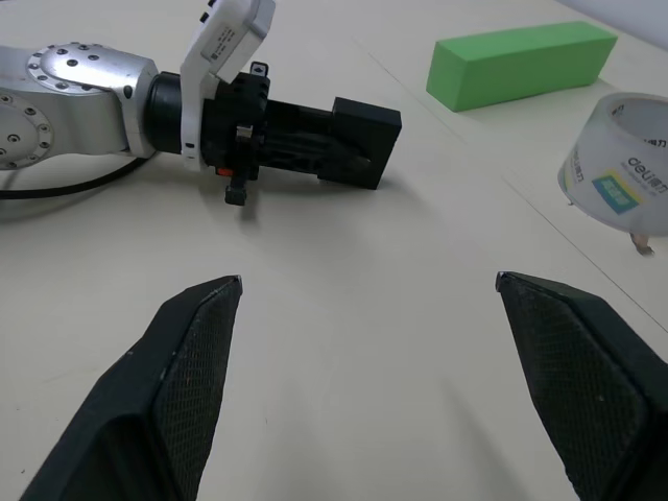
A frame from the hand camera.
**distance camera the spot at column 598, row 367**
6.5 cm.

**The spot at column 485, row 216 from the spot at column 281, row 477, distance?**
21.1 cm.

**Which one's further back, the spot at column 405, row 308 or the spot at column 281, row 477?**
The spot at column 405, row 308.

